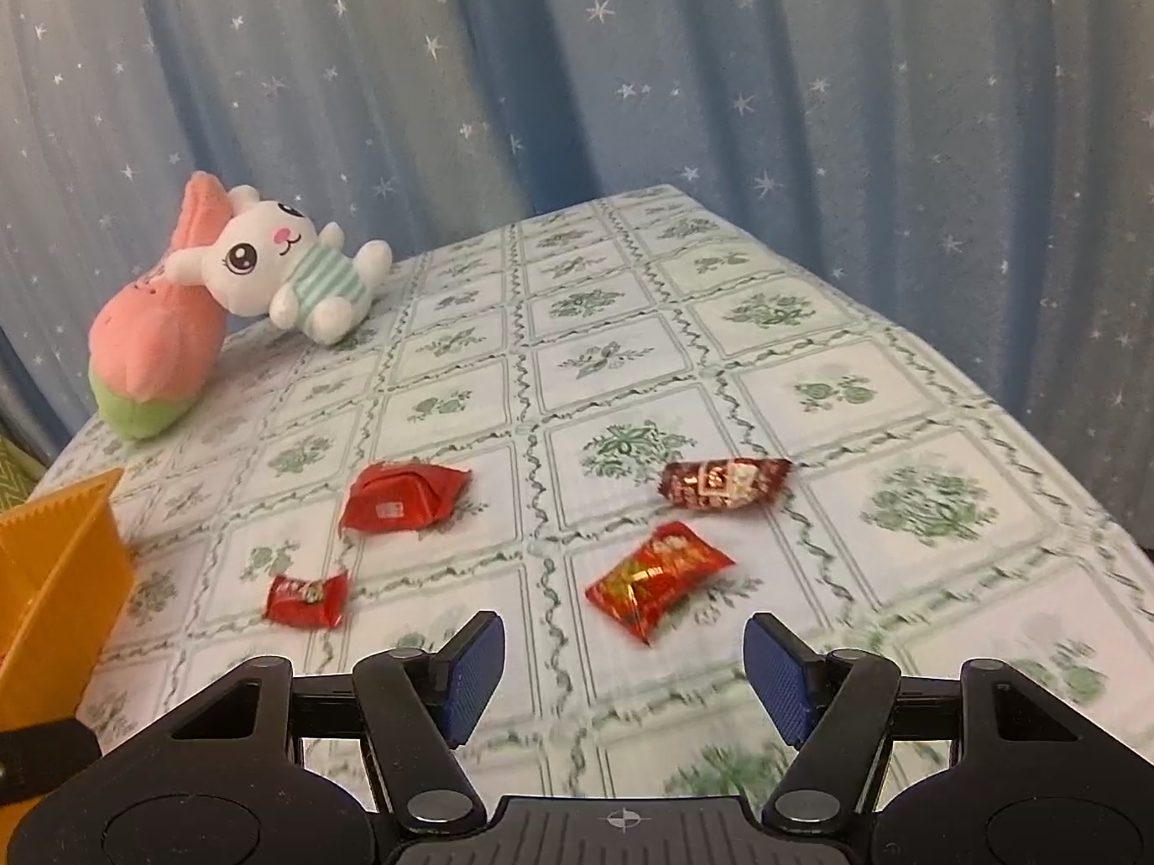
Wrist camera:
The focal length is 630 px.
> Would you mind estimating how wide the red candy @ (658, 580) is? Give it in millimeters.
about 24 millimeters
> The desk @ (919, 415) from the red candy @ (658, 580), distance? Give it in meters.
about 0.148 meters
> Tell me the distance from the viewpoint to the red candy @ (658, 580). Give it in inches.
about 8.4 inches
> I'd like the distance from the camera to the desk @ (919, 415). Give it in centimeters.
about 26.5 centimeters
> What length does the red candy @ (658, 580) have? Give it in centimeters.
about 4.2 centimeters
